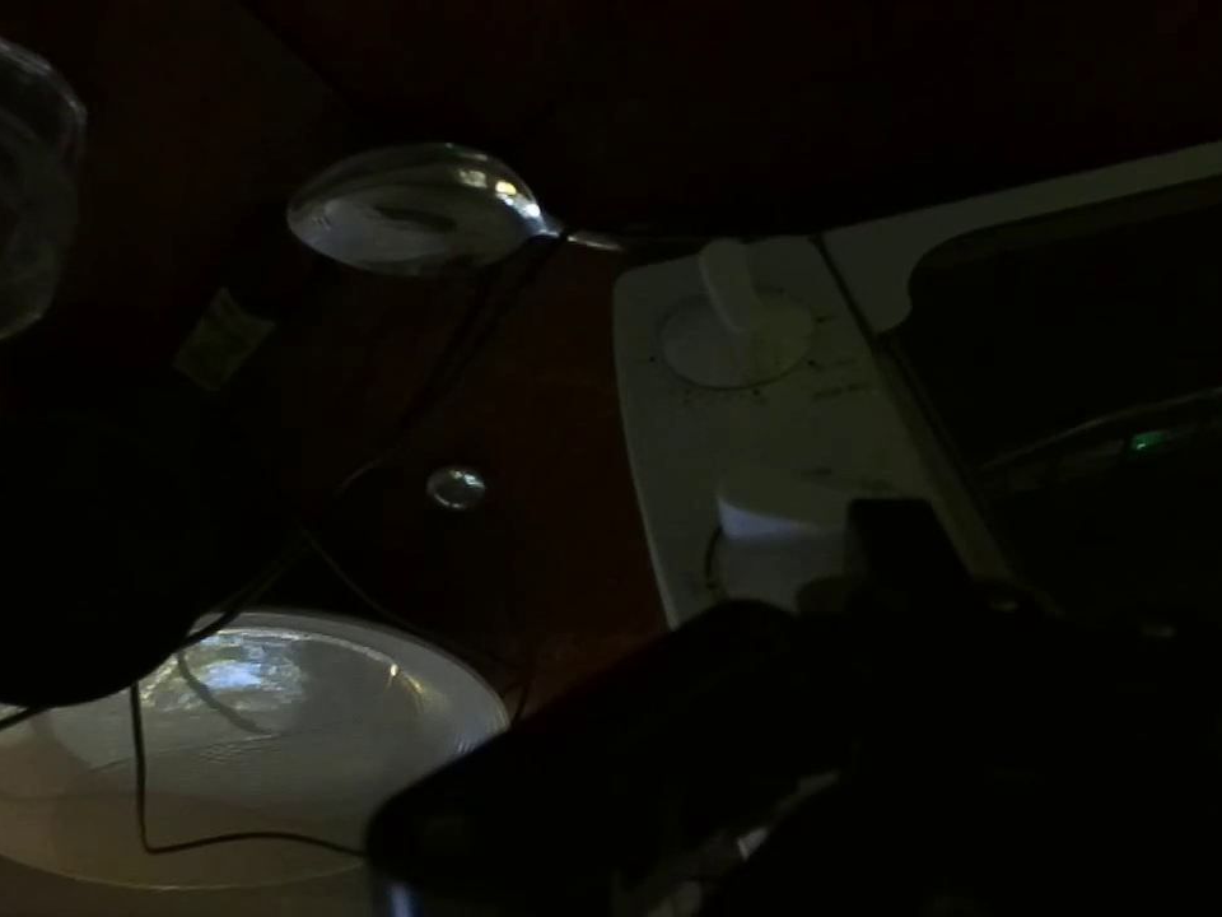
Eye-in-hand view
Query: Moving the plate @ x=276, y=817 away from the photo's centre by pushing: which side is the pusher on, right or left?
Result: Right
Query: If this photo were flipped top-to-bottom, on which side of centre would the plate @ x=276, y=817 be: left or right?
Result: Left
